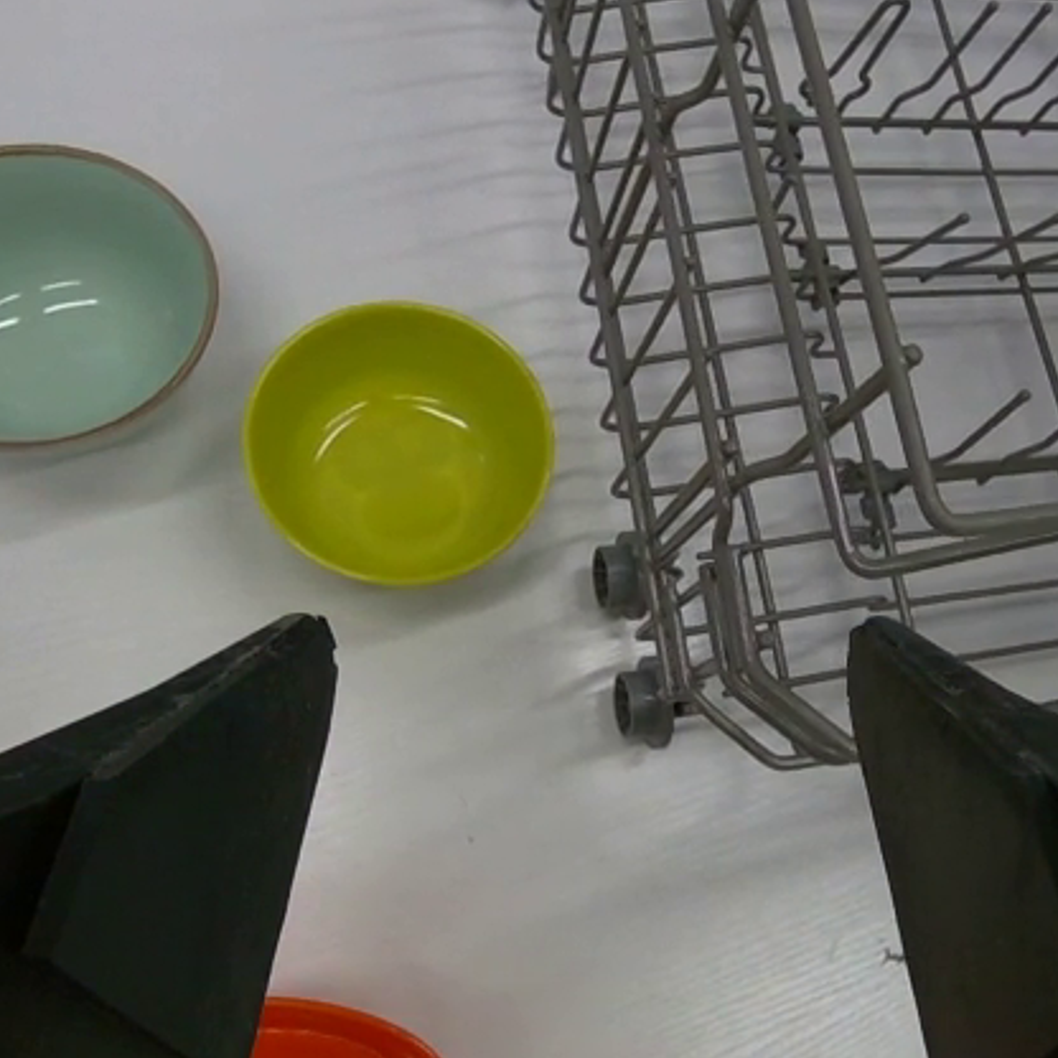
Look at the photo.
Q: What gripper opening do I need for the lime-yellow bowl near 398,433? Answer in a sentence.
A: To fit around the lime-yellow bowl near 398,433, the fingers should spread 4.5 inches.
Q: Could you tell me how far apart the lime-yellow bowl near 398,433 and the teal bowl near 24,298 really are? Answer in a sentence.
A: The distance separating the lime-yellow bowl near 398,433 and the teal bowl near 24,298 is roughly 5.8 inches.
